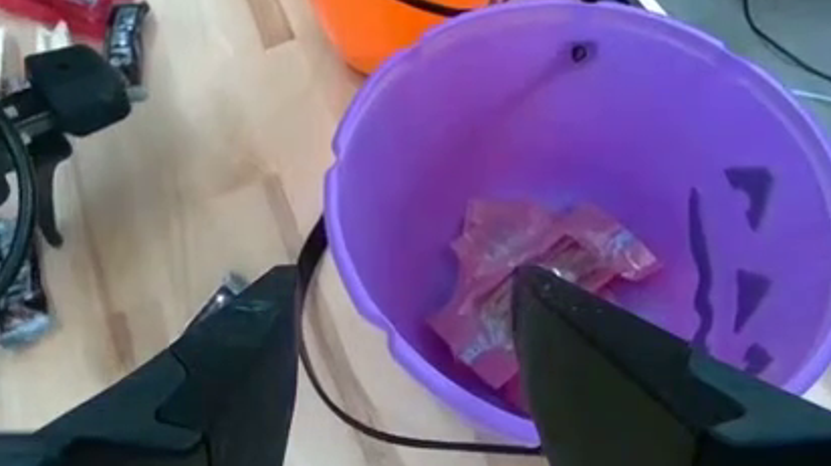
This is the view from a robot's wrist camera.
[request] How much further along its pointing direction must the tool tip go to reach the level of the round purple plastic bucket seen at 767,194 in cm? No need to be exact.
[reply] 14 centimeters from the fingertips.
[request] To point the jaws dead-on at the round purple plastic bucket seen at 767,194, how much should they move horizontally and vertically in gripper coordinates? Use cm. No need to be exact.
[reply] You'd move 15 centimeters right and 4 centimeters down.
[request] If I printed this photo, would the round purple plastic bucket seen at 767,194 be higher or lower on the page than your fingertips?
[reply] In the photo, the round purple plastic bucket seen at 767,194 appears higher than the fingertips.
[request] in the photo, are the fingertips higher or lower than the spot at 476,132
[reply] In the photo, the fingertips appear lower than the spot at 476,132.
